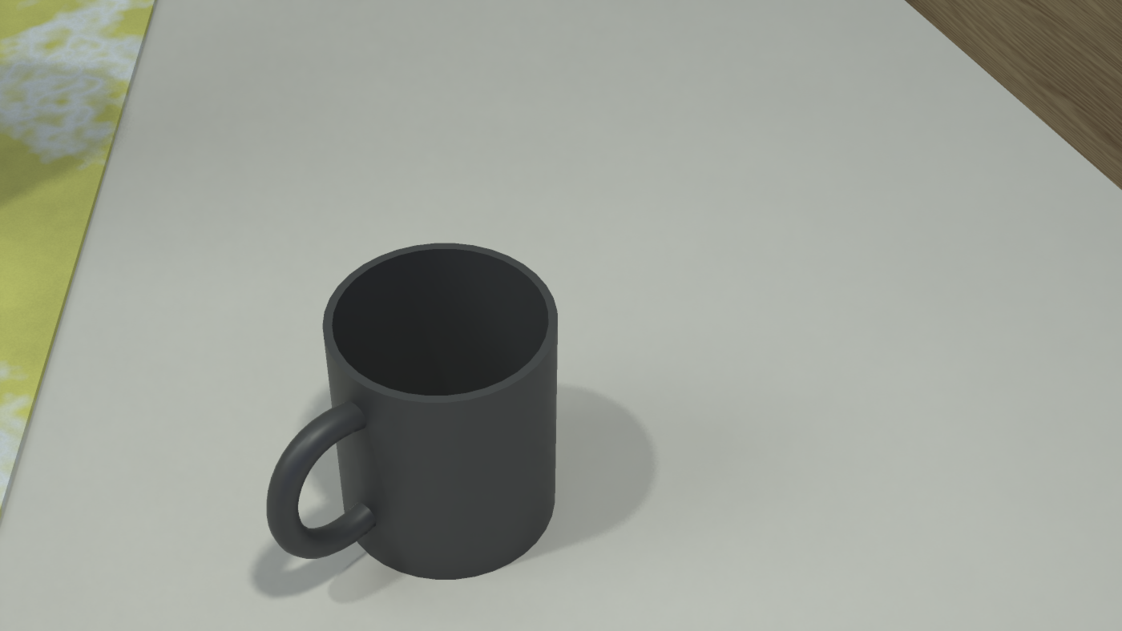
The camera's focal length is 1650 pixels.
Prompt: The mug at 432,452 to point 4,457, how far?
Options: 10 centimeters | 18 centimeters
Response: 18 centimeters

Prompt: When you look at this photo, can you tell me which of the two, the mug at 432,452 or point 82,134, is positioned farther away from the camera that took it?
Options: point 82,134 | the mug at 432,452
Response: point 82,134

Prompt: Measured from the camera, is point 690,116 farther than point 542,512?
Options: No | Yes
Response: Yes

Prompt: how far away is point 440,391 from the camera in this shot
Options: 60 centimeters | 29 centimeters
Response: 60 centimeters

